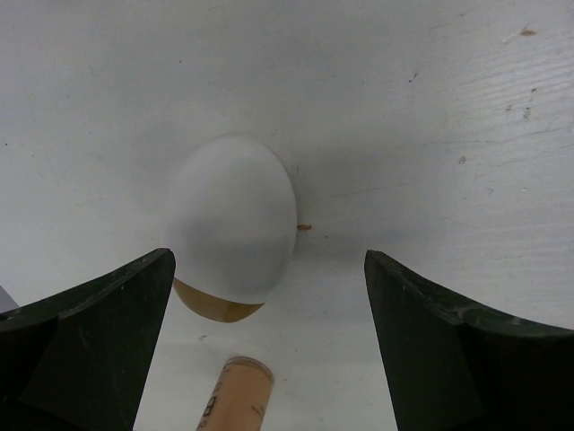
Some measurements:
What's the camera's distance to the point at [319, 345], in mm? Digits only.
207

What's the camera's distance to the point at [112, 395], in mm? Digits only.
99

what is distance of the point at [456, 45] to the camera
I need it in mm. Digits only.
111

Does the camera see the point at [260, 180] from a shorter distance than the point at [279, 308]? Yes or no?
Yes

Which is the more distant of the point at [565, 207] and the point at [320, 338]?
point at [320, 338]

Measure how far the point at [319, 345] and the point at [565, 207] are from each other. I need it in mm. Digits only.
138

